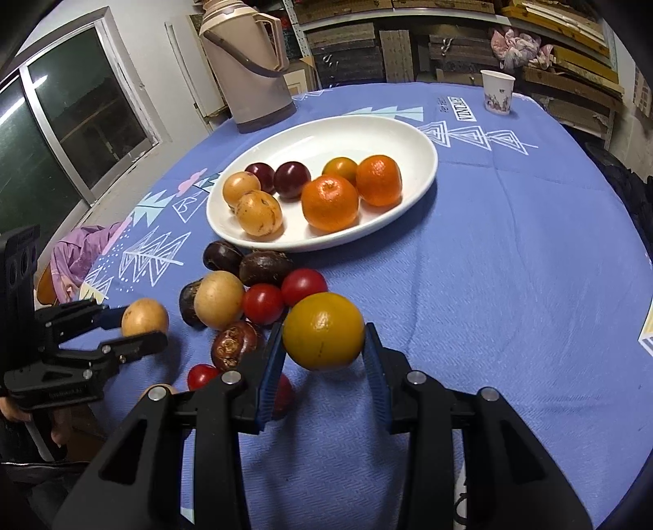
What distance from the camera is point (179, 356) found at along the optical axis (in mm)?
182

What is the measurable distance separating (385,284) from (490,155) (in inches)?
9.45

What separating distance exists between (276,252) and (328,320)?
0.310 feet

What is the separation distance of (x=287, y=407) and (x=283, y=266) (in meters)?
0.095

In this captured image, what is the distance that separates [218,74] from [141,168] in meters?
1.020

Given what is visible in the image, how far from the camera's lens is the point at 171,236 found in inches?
12.23

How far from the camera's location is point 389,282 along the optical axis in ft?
0.583

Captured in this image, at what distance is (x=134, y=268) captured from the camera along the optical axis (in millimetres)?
290

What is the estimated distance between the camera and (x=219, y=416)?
0.195ft

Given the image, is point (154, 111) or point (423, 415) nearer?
point (423, 415)

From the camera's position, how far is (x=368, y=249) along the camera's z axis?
20.2 centimetres

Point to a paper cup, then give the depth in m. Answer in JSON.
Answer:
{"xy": [497, 92], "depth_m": 0.292}

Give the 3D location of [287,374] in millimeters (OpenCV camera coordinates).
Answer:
(-23, 70, 154)

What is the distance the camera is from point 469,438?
0.191ft

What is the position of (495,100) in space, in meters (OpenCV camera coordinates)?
(0.329, -0.322, 0.310)

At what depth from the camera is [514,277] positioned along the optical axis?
0.485 feet

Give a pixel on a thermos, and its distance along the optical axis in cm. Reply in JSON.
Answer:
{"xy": [249, 61], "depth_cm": 37.0}

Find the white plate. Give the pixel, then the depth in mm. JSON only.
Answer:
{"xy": [425, 163], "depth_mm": 219}

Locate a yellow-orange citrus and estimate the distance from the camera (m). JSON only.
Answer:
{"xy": [323, 330], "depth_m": 0.098}

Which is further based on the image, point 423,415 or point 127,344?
point 127,344
